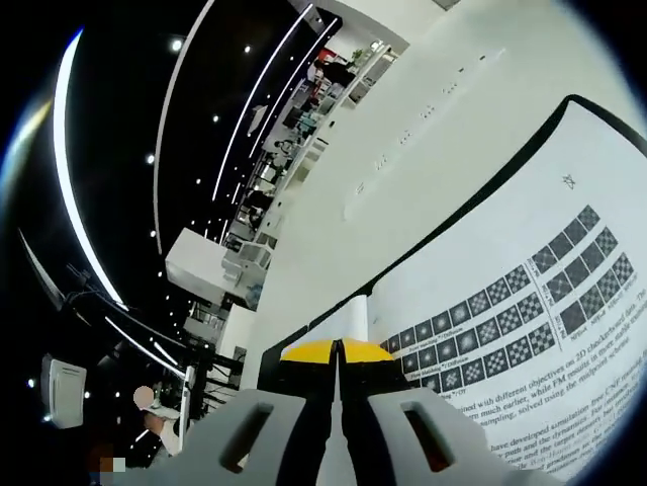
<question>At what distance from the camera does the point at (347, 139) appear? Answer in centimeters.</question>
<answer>It's about 49.7 cm away.</answer>
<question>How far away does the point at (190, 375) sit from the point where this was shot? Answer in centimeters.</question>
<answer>Roughly 33.7 cm.</answer>
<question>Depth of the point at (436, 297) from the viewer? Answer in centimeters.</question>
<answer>About 8.9 cm from the camera.</answer>
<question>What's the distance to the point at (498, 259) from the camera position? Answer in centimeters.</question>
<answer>Around 6.7 cm.</answer>
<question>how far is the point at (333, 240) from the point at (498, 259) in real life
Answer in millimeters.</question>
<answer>216 mm</answer>
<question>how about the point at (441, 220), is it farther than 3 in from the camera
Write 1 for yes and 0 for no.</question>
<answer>1</answer>
